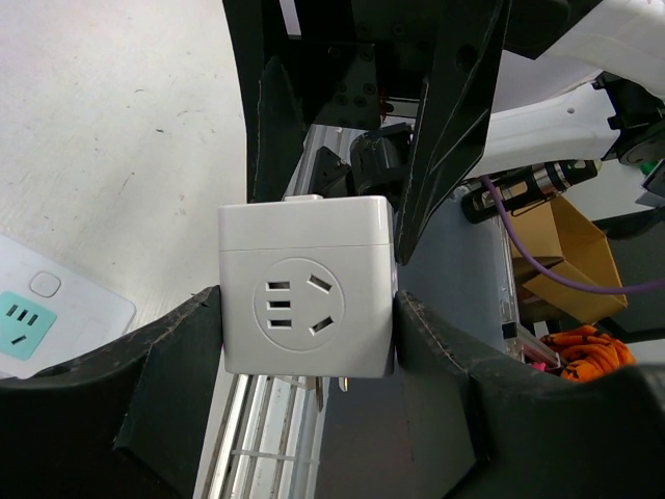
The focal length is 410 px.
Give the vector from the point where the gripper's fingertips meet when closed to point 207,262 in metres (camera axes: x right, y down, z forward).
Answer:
(-0.108, -0.008, 0.246)

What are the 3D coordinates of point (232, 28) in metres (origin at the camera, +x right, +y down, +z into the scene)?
(-0.038, -0.092, 0.166)

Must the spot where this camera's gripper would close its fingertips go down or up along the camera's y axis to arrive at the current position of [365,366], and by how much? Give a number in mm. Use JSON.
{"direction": "down", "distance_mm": 20}

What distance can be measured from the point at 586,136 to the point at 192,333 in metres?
0.43

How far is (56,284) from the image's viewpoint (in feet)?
0.90

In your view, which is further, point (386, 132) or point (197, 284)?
point (386, 132)

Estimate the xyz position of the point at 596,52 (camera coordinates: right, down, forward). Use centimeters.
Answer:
(19.7, -14.5, 29.1)

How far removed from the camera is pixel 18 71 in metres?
0.34

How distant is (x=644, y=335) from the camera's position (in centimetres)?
118.5

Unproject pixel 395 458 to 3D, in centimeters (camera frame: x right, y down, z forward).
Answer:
(8.3, 24.1, 47.5)

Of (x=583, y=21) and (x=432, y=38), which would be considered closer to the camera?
(x=432, y=38)

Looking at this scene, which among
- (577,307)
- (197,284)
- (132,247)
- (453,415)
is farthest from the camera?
(577,307)

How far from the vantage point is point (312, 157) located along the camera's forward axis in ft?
1.84

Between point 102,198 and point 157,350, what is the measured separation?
30.8 cm

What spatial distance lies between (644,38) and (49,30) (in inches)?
19.07

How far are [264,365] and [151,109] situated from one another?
36.3 centimetres

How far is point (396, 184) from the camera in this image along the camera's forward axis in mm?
423

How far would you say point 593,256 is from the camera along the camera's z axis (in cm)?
123.3

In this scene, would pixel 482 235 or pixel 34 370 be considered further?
pixel 482 235

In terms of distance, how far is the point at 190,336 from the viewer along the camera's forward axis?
109mm

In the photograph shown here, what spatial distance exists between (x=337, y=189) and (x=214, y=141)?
5.98 inches

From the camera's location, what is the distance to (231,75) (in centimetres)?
50.9

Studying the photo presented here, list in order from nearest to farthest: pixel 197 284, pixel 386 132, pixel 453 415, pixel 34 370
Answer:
pixel 453 415 < pixel 34 370 < pixel 197 284 < pixel 386 132

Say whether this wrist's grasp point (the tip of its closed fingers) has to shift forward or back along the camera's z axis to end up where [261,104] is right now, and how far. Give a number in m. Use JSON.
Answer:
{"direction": "forward", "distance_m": 0.023}

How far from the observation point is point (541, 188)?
2.403 feet

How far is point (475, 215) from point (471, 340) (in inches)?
30.98

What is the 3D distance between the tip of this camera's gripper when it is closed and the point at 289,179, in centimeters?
8.1
